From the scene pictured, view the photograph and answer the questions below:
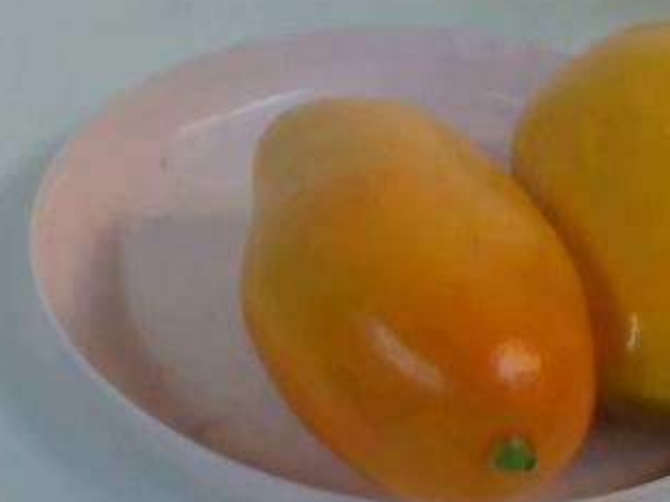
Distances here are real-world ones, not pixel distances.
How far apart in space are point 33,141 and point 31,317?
0.077 m

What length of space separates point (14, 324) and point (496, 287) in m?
0.128

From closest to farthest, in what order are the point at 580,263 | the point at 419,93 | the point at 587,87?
the point at 580,263 → the point at 587,87 → the point at 419,93

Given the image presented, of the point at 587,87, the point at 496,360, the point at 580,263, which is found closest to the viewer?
the point at 496,360

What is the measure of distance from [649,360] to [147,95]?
16.0cm

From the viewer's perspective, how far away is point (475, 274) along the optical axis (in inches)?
9.44

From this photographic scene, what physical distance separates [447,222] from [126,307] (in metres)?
0.097

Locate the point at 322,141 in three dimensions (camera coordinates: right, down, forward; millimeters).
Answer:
(-3, -23, 279)

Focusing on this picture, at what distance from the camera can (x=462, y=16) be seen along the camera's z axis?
1.445 ft

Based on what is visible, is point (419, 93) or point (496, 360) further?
point (419, 93)

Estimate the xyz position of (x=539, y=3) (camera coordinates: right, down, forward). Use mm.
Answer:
(66, -81, 450)

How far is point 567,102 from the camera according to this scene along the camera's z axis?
303mm

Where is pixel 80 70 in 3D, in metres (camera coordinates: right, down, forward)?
(-0.078, -0.056, 0.402)

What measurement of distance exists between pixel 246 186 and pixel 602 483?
0.128m

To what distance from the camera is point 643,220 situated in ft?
0.893

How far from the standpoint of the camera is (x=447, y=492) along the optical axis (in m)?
0.236

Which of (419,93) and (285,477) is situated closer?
(285,477)

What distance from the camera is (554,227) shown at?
284 mm

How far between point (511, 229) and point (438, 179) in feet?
0.055

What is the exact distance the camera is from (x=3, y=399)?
289mm

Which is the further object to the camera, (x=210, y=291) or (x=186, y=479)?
(x=210, y=291)

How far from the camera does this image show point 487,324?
233 mm

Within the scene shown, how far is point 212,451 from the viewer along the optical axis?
0.278 m
